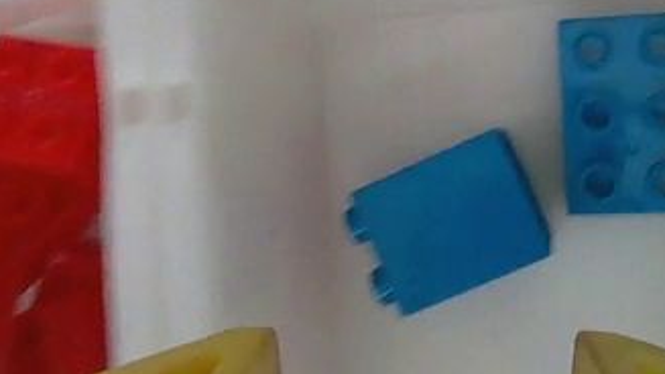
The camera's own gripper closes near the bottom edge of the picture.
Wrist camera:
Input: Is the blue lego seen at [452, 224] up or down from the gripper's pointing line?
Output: The gripper should go down.
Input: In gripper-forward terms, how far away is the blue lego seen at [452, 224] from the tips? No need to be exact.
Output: I'd say 0.08 m.
